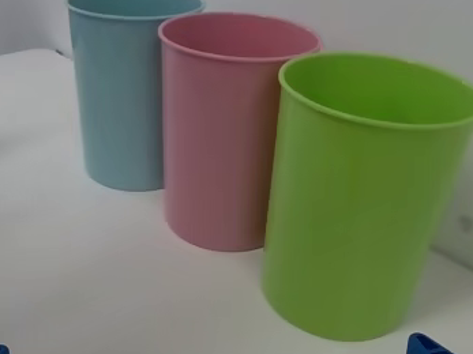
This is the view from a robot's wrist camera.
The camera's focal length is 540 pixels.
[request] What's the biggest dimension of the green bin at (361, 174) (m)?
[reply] 0.262 meters.
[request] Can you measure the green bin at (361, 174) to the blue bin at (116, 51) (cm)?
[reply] I get 31.6 centimeters.
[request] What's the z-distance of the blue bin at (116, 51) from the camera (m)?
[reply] The depth is 0.581 meters.
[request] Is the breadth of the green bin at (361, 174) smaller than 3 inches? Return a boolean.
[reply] false
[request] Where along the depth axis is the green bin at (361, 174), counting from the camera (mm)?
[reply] Depth: 397 millimeters.
